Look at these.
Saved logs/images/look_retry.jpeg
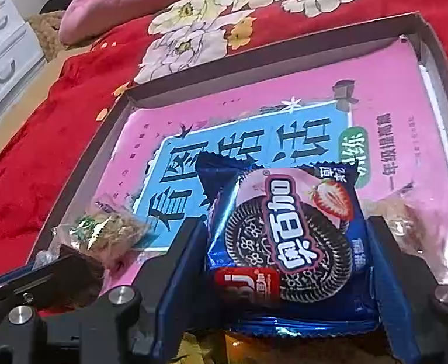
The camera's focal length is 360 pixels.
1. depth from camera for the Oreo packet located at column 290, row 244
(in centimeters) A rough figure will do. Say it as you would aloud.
eleven centimetres
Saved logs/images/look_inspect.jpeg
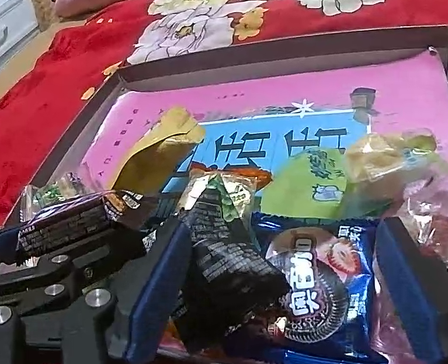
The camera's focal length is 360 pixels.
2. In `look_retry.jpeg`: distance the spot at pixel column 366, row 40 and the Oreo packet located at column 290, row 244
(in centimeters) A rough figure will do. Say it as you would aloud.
twenty-two centimetres
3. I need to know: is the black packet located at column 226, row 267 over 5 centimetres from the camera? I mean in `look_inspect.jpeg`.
yep
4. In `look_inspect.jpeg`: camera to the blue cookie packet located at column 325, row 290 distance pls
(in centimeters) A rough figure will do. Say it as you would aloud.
thirteen centimetres
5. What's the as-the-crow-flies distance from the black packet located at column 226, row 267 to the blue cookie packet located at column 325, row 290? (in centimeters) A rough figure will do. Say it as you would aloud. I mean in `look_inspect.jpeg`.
four centimetres
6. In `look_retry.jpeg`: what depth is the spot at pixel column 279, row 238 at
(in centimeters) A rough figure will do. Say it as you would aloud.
eleven centimetres
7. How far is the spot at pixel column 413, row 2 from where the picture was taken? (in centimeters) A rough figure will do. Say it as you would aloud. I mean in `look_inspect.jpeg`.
twenty-five centimetres
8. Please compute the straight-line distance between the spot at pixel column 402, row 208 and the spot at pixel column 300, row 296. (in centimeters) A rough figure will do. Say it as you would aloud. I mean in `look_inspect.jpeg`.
six centimetres
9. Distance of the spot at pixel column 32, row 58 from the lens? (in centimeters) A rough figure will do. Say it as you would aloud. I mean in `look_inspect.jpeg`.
sixty-three centimetres
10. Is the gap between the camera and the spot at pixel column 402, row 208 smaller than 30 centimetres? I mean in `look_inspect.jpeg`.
yep
